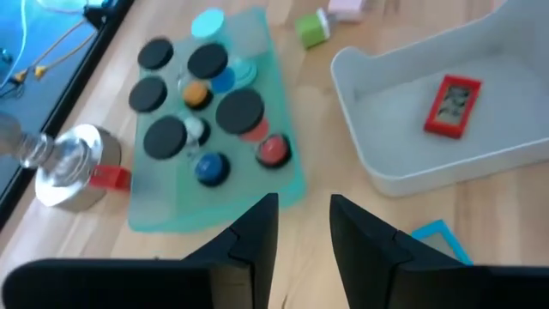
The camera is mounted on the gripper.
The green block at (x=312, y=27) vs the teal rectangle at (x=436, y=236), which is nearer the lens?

the teal rectangle

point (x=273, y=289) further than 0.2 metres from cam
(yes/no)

yes

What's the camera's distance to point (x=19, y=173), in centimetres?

45.8 centimetres

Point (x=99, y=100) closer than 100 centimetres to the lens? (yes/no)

yes

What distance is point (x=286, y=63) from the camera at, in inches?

15.3 inches

